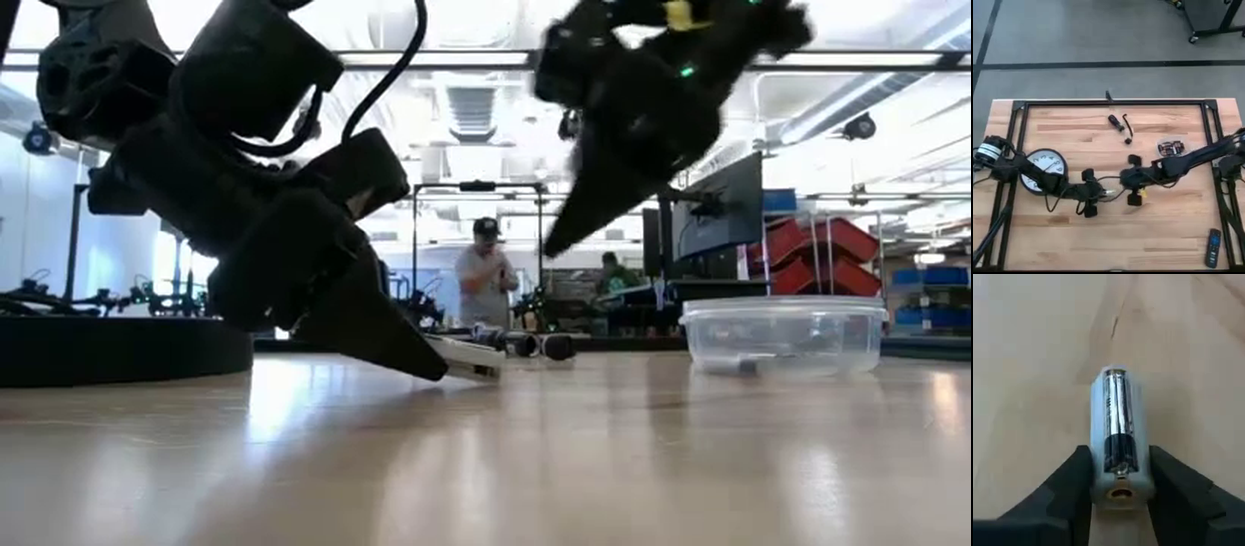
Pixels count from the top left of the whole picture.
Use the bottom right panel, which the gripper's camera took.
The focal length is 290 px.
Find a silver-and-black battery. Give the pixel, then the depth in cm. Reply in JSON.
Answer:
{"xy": [1117, 426], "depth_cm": 9.9}

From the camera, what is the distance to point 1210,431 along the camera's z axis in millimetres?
128

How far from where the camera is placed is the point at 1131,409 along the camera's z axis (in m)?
0.10

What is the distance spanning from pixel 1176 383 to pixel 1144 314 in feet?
0.16

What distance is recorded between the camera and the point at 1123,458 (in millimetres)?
92

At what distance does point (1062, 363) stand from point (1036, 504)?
0.299ft

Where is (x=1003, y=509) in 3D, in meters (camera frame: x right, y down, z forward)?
(-0.039, 0.037, 0.105)

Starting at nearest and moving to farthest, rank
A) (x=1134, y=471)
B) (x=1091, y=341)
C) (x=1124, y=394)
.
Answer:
1. (x=1134, y=471)
2. (x=1124, y=394)
3. (x=1091, y=341)

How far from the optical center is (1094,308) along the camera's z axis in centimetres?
16.6

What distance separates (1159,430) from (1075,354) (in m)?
0.06

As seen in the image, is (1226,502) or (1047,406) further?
(1047,406)

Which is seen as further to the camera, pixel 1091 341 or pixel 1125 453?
pixel 1091 341

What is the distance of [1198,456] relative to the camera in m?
0.12

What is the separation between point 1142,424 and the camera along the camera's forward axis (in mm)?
105

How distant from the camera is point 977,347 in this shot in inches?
5.77

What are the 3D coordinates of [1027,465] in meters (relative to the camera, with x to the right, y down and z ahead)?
(-0.033, 0.022, 0.115)

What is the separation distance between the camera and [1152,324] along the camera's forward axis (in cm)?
16.1

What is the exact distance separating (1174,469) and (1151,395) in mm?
56
